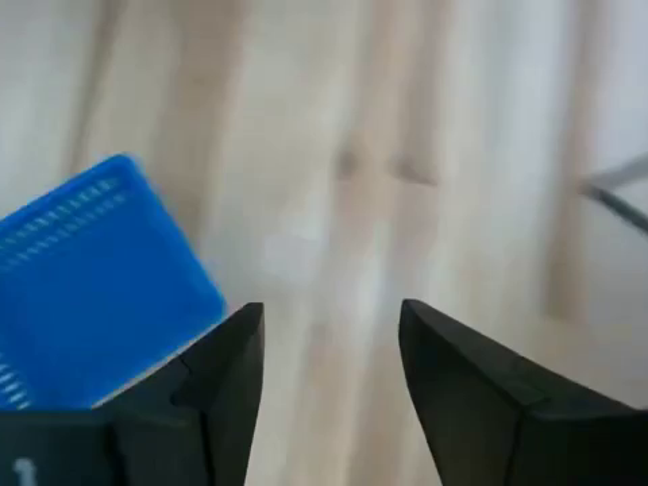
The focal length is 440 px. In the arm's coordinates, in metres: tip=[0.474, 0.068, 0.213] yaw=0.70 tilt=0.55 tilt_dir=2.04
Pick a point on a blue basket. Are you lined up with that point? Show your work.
Blue basket: at (38, 315)
Where the gripper would land: (262, 321)
Error right in the picture ≈ -0.151 m
Error up in the picture ≈ 0.003 m
Picture right, in the arm's axes = (cos(yaw), sin(yaw)) = (cos(0.70), sin(0.70)) = (0.765, 0.644)
Picture up, in the arm's axes = (-sin(yaw), cos(yaw)) = (-0.644, 0.765)
Move = error right × picture right + error up × picture up = -0.151 × (0.765, 0.644) + 0.003 × (-0.644, 0.765) = (-0.117, -0.095) m
New position = tip + move = (0.474, 0.068) + (-0.117, -0.095) = (0.357, -0.027) m
Distance to move = √((-0.117)² + (-0.095)²) = 0.151 m
Lined up (within 0.02 m)? 0.151 ≥ 0.02, so no
